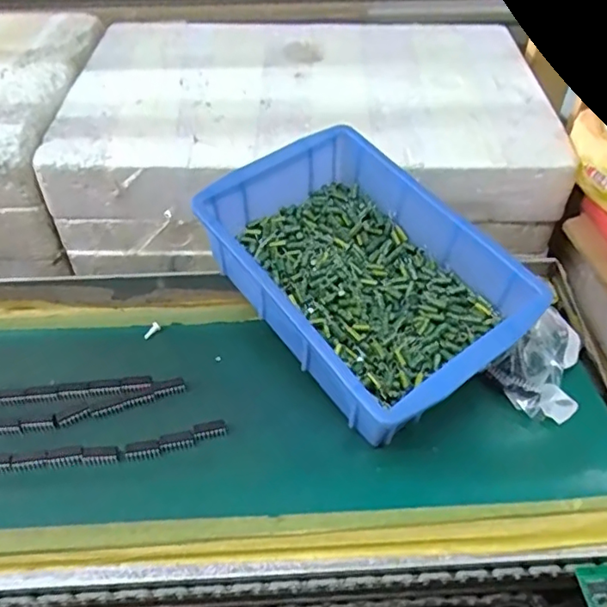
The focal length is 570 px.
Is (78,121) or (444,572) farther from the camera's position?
(78,121)

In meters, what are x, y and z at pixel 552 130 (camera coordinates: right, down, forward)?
(0.219, -0.153, 0.501)

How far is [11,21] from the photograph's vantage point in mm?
665

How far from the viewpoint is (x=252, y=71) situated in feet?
1.90

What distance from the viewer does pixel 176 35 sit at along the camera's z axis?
2.148 feet

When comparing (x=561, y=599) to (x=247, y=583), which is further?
(x=561, y=599)

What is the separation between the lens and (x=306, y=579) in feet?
0.94

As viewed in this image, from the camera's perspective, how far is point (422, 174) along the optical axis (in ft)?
1.54

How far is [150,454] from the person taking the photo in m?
0.33

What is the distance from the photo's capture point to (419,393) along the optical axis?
0.29 m

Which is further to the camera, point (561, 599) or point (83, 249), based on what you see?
point (83, 249)

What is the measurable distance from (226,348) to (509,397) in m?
0.19

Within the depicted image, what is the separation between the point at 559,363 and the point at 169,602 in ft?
0.88

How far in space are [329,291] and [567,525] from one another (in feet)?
0.61

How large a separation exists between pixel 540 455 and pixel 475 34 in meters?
0.52

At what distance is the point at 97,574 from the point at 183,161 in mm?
317

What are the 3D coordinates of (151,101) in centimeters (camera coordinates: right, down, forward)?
(-14.1, -18.7, 52.9)

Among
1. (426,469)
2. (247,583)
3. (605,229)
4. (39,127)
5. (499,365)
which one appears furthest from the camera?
(39,127)

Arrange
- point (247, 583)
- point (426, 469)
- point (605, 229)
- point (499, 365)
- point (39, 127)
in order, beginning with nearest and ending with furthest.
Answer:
point (247, 583) < point (426, 469) < point (499, 365) < point (605, 229) < point (39, 127)

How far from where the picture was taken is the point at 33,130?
495 millimetres

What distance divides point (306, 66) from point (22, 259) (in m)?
0.34

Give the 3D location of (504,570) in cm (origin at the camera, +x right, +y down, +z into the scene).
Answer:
(10.3, 13.6, 29.1)

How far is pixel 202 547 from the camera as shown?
285mm
